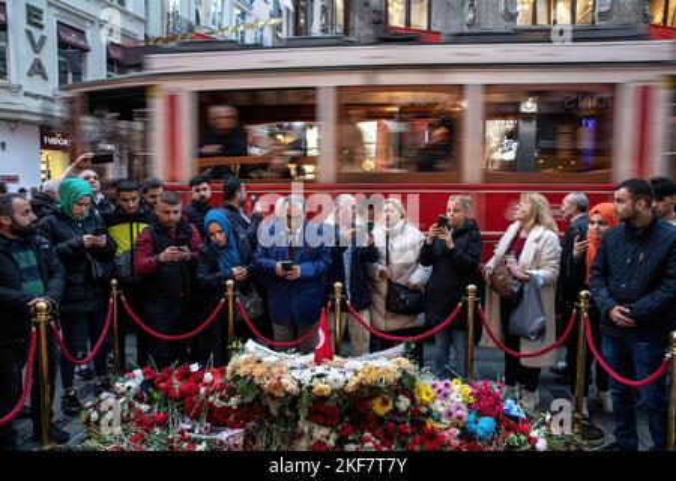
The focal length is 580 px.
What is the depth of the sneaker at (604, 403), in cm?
571.3
